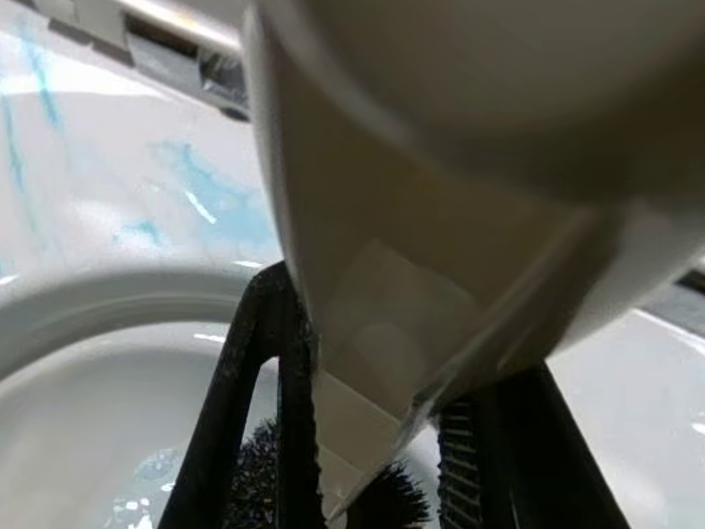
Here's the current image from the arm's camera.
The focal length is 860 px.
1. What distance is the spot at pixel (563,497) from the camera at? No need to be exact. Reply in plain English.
Looks like 3 in.
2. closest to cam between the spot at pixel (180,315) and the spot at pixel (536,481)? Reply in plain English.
The spot at pixel (536,481) is closer to the camera.
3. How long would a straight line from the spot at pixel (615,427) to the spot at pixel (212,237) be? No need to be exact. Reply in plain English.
I get 6 in.
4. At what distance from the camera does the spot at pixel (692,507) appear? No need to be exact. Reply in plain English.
The depth is 11 in.
